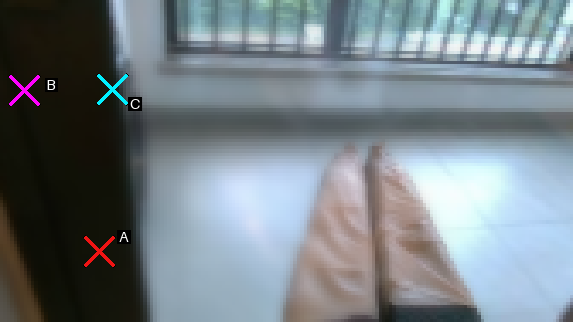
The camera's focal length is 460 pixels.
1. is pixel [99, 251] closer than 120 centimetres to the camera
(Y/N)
Y
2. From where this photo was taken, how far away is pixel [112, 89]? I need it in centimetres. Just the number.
42.1
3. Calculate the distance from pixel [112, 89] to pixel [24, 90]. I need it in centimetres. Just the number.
7.0
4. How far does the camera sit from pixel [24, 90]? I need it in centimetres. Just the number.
41.1
